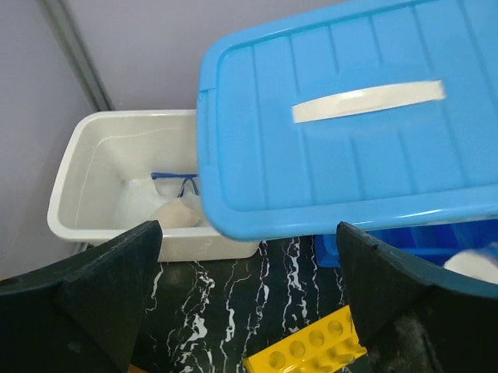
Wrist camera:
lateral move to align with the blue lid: right: 138 mm
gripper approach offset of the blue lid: 101 mm
